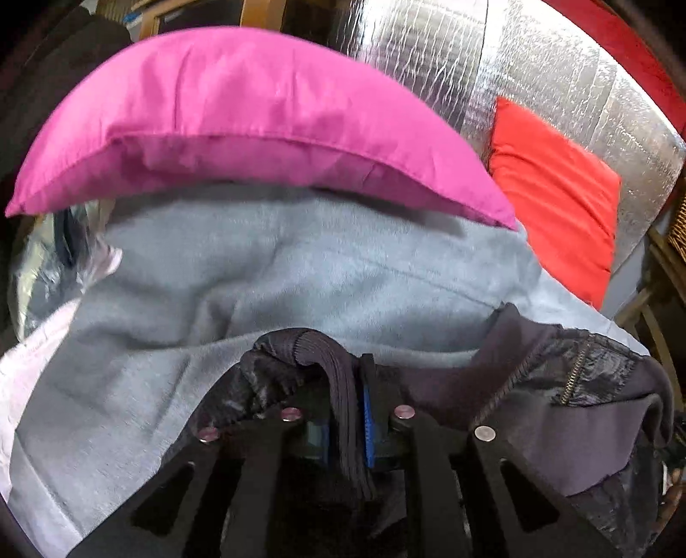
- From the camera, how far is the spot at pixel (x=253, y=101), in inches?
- The depth is 4.0 inches.
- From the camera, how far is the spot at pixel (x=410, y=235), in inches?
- The depth is 8.3 inches.
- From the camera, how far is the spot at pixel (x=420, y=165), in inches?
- The depth is 5.4 inches.
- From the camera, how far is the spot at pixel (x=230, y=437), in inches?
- The depth is 2.6 inches.
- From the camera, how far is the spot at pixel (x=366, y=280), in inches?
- The depth is 7.8 inches.
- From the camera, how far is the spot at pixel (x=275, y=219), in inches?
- The depth is 7.7 inches.
